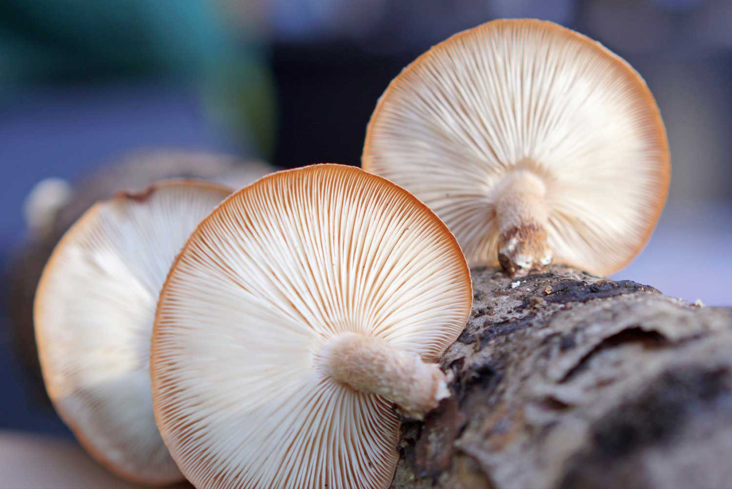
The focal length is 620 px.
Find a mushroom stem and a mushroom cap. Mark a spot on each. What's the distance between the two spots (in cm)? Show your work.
Mushroom stem: at (386, 372), depth ~ 11.9 cm
Mushroom cap: at (527, 130), depth ~ 15.3 cm
Offset across the image ~ 6.4 cm
Depth offset = 15.3 - 11.9 = 3.4 cm
Total distance = sqrt(offset across the image**2 + depth offset**2) = sqrt(6.4**2 + 3.4**2) = 7.2 cm
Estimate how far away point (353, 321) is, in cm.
12.9
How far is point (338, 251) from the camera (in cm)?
12.5
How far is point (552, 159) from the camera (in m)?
0.16
